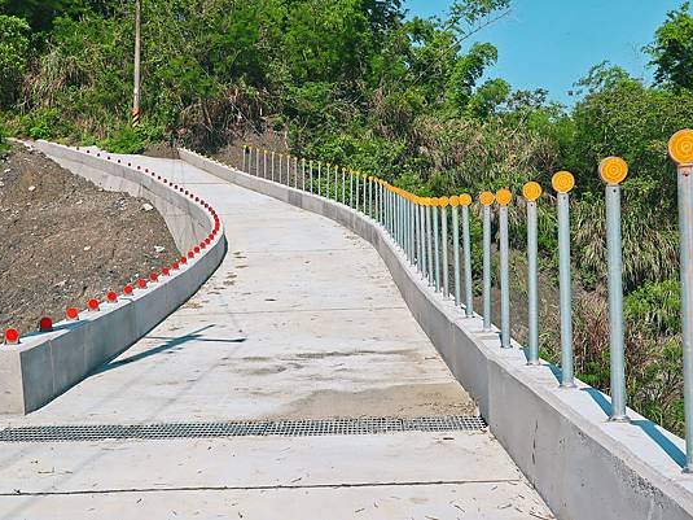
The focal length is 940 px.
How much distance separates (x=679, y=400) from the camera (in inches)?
540

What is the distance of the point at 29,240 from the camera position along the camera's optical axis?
27678mm

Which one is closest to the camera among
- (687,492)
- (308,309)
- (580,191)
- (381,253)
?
(687,492)

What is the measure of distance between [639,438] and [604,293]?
78.0 ft

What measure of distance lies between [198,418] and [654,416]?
756 cm

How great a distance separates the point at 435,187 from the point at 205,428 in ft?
94.4

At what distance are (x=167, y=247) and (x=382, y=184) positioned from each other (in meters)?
9.59

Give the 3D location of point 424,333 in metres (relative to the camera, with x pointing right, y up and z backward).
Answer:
(0.87, -0.83, -10.59)

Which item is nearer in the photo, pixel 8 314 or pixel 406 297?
pixel 406 297

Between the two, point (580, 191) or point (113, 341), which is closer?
point (113, 341)

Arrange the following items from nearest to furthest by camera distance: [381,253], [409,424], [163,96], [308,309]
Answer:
1. [409,424]
2. [308,309]
3. [381,253]
4. [163,96]

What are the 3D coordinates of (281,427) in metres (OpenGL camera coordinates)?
(-0.46, -1.18, -6.66)

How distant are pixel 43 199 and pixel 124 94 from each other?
12645 mm

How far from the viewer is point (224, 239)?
1900 centimetres

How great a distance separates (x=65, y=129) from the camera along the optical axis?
43165mm

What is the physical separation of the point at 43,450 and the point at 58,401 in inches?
58.6

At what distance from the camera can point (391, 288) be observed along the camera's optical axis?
14210 millimetres

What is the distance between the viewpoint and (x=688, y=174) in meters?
3.09

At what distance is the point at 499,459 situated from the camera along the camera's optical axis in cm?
564

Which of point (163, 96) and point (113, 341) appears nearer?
point (113, 341)

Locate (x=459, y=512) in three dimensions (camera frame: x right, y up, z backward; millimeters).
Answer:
(570, -1278, -4761)

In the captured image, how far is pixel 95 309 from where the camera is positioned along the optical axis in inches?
375

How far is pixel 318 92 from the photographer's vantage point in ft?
130
